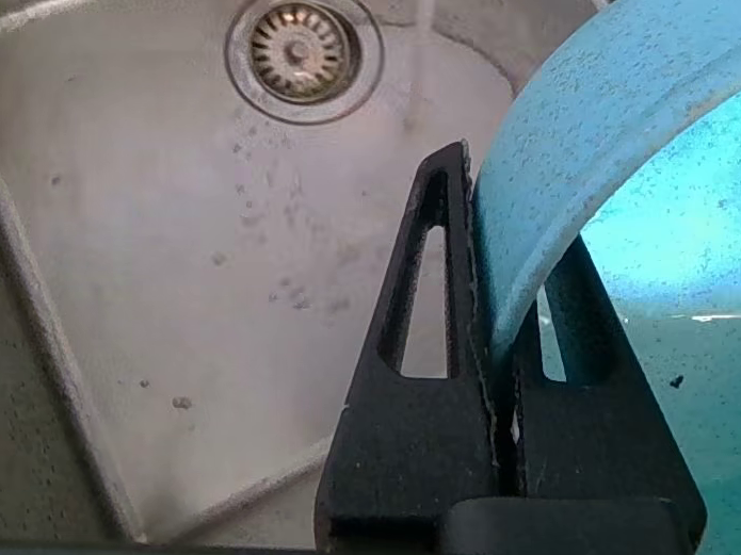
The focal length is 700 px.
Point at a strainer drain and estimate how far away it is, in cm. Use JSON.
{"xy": [303, 44], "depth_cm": 52.6}
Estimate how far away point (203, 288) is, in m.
0.473
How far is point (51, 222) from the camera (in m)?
0.473
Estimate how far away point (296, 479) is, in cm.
44.1
